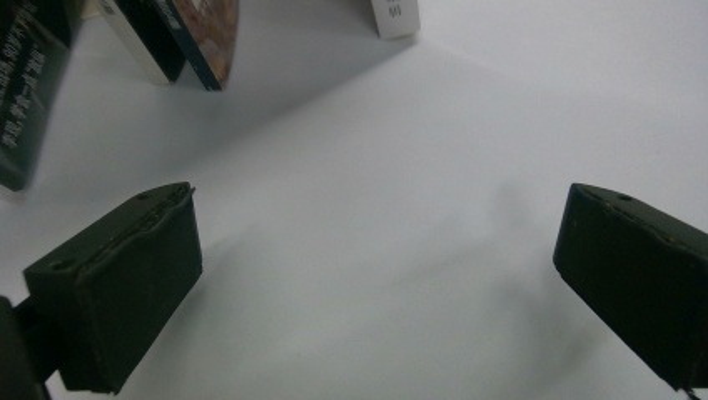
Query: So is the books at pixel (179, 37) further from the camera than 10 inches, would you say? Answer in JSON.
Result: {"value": false}
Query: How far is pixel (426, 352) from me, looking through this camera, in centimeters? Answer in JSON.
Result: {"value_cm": 9.8}
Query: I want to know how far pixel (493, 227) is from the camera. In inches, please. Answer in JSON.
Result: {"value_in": 4.6}
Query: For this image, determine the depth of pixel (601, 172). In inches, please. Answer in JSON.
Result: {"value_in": 5.0}
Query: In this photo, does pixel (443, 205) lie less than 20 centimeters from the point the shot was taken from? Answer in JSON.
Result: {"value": true}
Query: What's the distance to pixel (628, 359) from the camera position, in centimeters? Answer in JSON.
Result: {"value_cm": 10.0}
